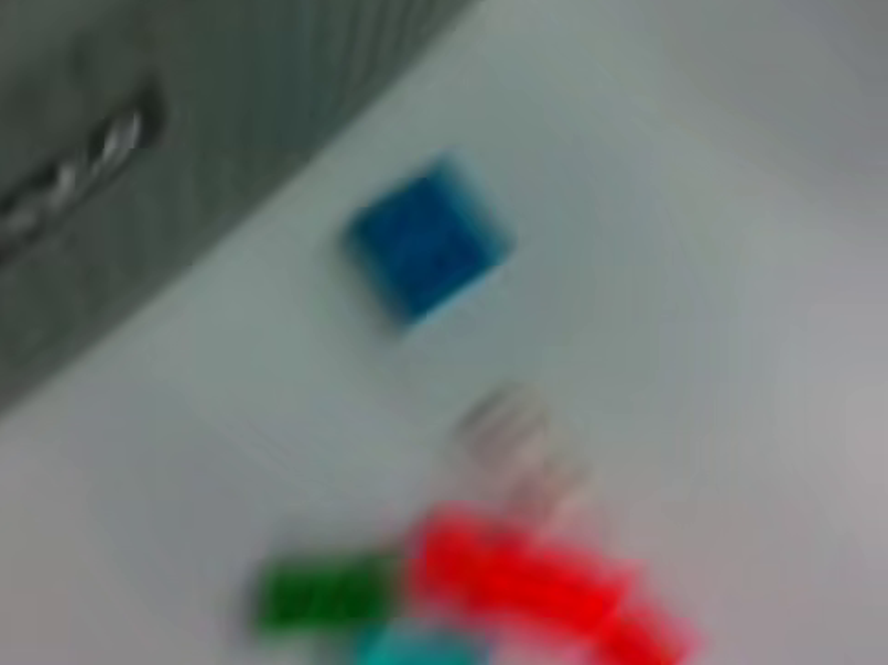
As far as I can tell, the blue block is 11.2 inches from the camera.
To fit around the blue block, the fingers should spread 1.4 inches.
